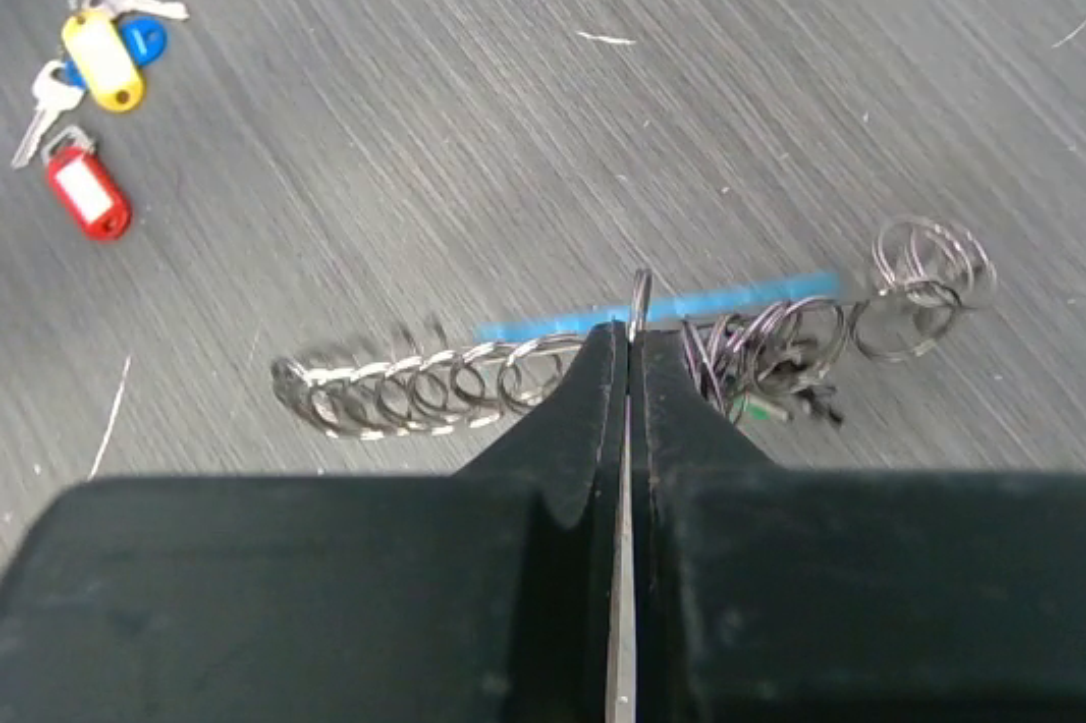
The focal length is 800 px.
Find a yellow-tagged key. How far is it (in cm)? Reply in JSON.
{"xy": [92, 41], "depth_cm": 36.0}
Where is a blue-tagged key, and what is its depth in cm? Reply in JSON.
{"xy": [143, 35], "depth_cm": 36.5}
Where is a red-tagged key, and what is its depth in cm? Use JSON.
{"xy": [78, 180], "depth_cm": 35.3}
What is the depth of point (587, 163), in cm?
33.3
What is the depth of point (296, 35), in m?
0.358
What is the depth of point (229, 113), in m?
0.356
